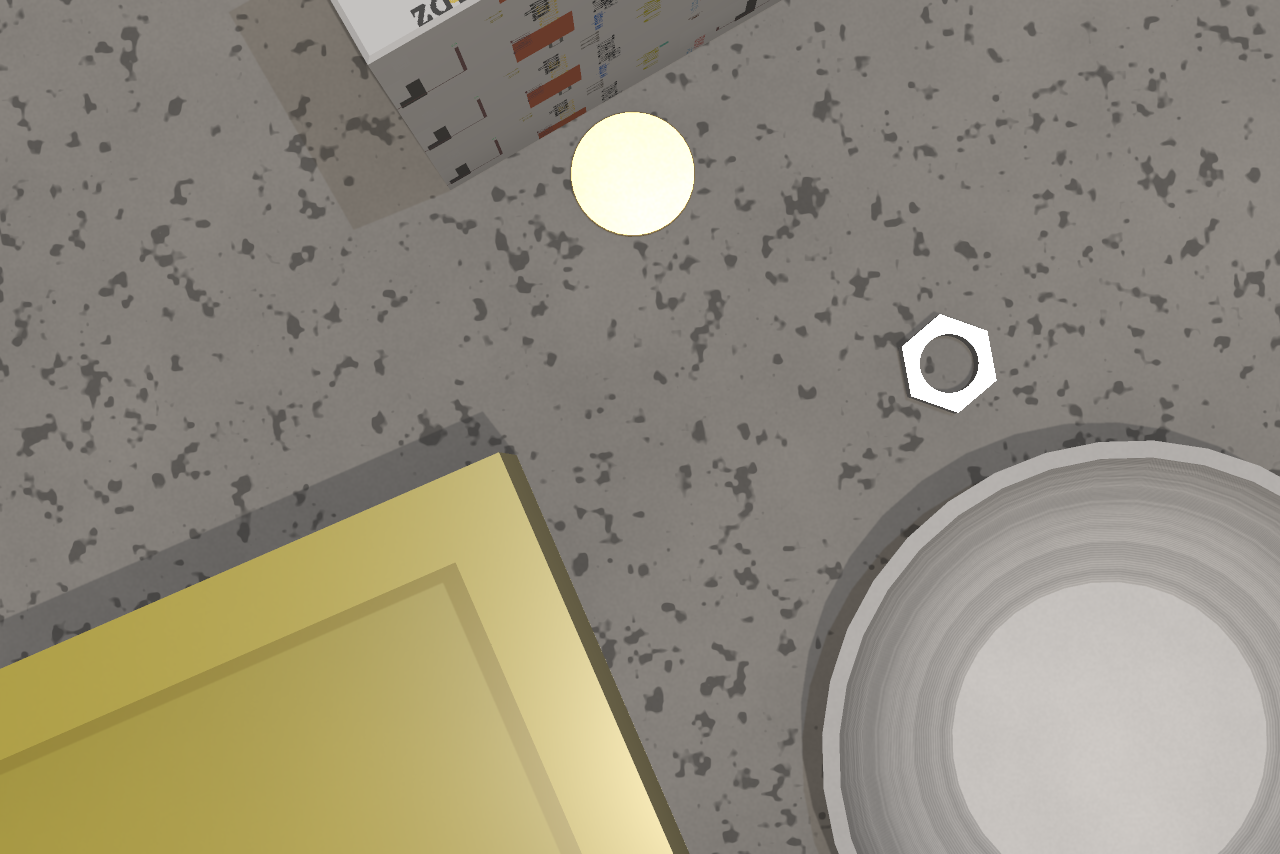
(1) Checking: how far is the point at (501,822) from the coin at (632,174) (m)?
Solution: Best guess: 0.123 meters.
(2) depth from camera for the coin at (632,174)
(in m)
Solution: About 0.591 meters.
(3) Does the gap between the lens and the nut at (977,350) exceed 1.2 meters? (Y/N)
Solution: N
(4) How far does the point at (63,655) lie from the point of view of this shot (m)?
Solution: Around 0.517 meters.
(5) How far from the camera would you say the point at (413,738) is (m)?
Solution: It's roughly 0.589 meters from the lens.
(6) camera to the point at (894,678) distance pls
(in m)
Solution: It's roughly 0.577 meters from the lens.
